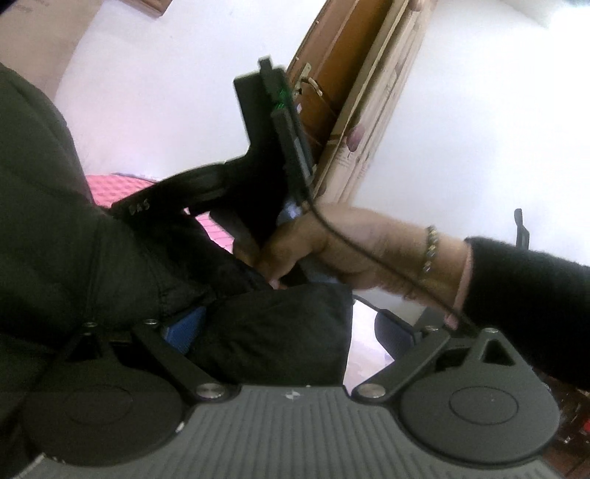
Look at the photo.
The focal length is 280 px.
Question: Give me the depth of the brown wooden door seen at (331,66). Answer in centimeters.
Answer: 94.8 cm.

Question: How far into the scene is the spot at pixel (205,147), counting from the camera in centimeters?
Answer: 65.2 cm.

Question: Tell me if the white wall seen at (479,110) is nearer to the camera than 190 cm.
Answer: Yes.

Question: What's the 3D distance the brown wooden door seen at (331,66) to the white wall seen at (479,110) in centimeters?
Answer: 99.8 cm.

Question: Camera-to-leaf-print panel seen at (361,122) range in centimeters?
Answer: 112.0 cm.

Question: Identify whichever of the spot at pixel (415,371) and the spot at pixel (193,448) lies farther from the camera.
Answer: The spot at pixel (415,371).

